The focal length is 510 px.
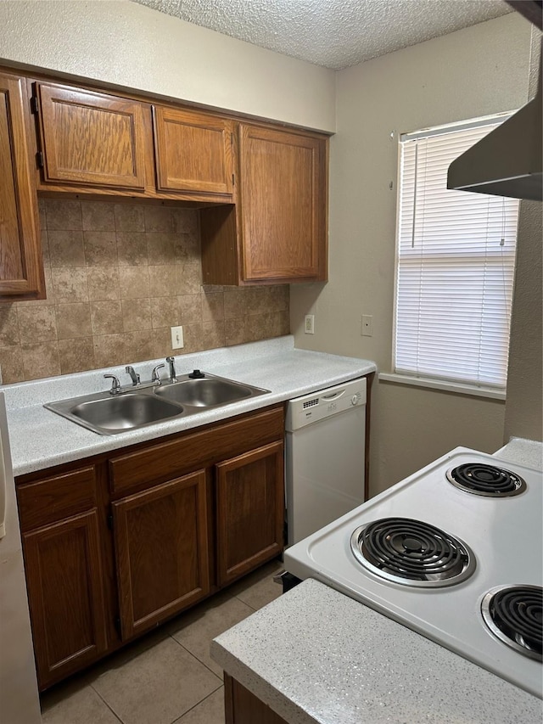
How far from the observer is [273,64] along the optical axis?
8.18 feet

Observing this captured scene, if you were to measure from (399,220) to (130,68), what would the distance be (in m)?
1.44

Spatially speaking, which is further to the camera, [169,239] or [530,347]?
[169,239]

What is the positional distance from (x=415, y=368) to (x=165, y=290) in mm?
1380

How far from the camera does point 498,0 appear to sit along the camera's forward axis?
6.58ft

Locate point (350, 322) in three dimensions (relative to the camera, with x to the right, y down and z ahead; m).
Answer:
(0.46, -0.23, 2.96)

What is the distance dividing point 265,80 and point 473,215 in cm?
120

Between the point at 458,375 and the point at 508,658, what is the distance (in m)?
1.89

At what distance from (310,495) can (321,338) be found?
100 centimetres

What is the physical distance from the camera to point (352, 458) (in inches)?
111

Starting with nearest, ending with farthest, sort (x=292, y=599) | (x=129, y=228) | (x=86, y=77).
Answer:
(x=292, y=599), (x=86, y=77), (x=129, y=228)

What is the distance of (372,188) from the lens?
2.73 m

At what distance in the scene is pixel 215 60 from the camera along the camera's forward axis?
226 cm

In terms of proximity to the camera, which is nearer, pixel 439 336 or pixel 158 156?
pixel 158 156

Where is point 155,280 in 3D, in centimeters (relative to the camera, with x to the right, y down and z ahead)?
(-59, -41, 258)

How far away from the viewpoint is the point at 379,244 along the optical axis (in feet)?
9.02

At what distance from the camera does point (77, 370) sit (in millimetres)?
2348

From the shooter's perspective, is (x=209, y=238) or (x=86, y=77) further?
(x=209, y=238)

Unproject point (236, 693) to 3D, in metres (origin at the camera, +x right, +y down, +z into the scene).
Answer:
(-0.06, 0.59, 0.91)

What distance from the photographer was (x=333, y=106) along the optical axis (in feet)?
9.20

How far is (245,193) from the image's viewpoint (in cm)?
253

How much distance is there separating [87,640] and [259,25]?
2.58m

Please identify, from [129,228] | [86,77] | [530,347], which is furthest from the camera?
[129,228]
